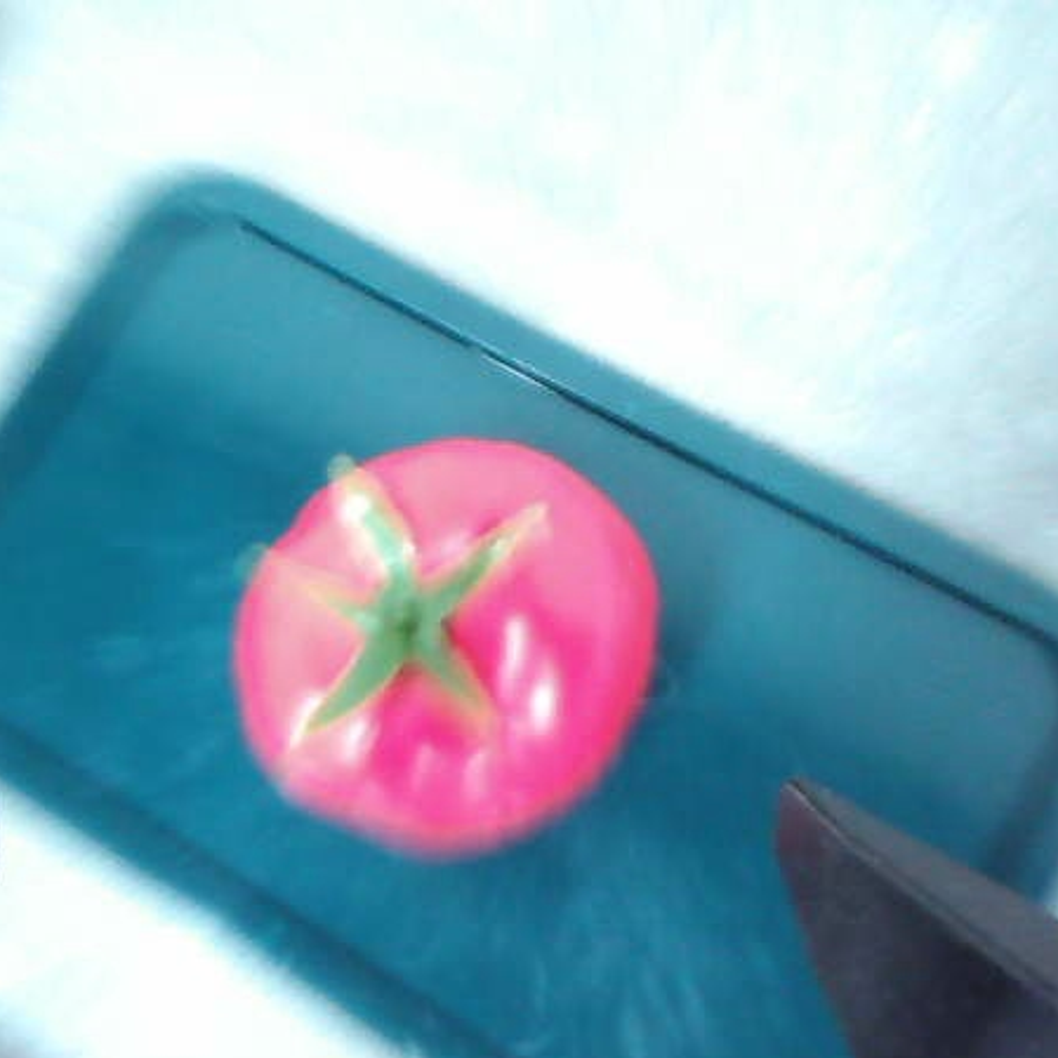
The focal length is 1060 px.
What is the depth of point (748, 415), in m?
0.256
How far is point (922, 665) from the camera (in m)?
0.238
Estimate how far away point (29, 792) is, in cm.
25.0
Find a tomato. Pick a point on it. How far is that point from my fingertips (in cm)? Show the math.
Where the fingertips would meet: at (392, 817), depth ≈ 12.3 cm
Tomato: at (446, 625), depth ≈ 18.3 cm
Forward = object depth - fingertip depth = 18.3 - 12.3 = 6.0 cm
Right of the fingertips ≈ 1.0 cm
Down from the fingertips ≈ -1.9 cm
Total distance = √(forward² + right² + down²) = √(6.0² + 1.0² + (-1.9)²) = 6.4 cm
